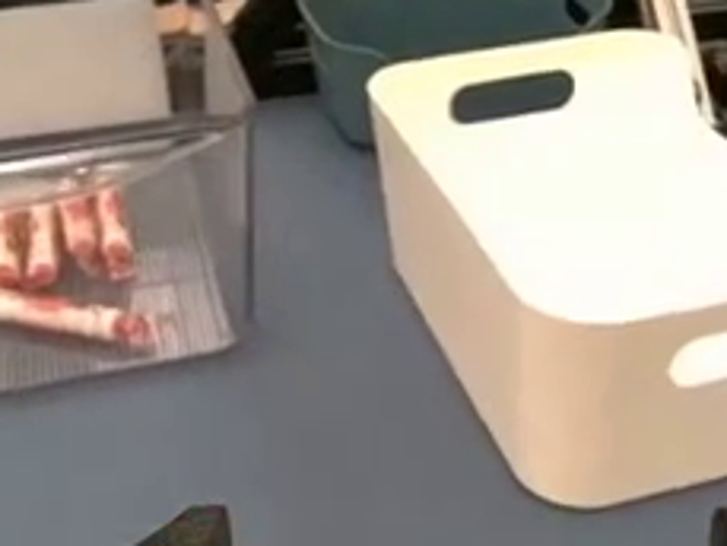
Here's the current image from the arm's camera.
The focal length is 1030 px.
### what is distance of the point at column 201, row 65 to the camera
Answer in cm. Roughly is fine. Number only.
55

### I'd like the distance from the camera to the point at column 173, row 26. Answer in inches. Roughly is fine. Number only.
21

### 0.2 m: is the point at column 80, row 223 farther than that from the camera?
yep

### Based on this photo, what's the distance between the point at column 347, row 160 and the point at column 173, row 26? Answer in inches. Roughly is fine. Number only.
4

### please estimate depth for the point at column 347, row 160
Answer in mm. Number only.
549

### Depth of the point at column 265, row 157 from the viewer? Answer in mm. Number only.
557

